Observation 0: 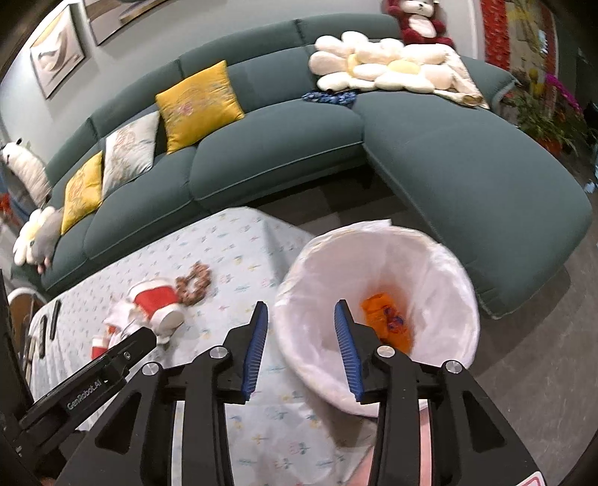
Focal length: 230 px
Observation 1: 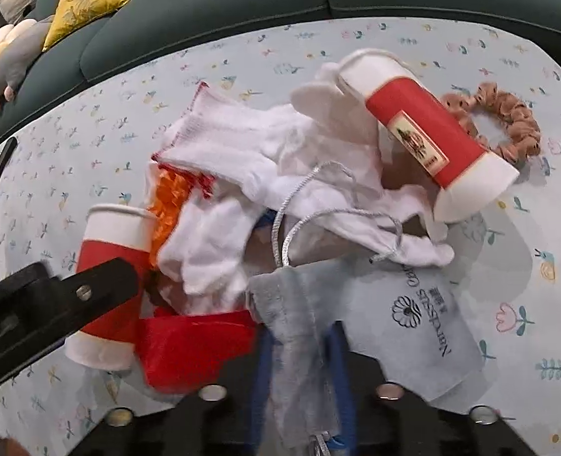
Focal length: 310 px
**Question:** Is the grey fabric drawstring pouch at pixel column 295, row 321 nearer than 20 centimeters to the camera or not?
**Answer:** yes

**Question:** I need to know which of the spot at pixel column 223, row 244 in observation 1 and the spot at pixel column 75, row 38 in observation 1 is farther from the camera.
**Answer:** the spot at pixel column 75, row 38 in observation 1

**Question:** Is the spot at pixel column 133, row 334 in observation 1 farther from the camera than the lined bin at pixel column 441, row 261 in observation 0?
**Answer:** no

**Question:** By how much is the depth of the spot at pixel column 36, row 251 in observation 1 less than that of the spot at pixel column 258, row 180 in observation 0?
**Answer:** 57.3 centimeters

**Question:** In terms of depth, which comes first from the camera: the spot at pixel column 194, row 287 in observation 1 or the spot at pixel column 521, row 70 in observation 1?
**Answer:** the spot at pixel column 194, row 287 in observation 1

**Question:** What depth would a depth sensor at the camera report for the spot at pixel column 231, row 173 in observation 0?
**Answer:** about 78.0 centimeters

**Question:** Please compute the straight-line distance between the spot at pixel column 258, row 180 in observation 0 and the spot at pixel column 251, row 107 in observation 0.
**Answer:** about 54.8 centimeters

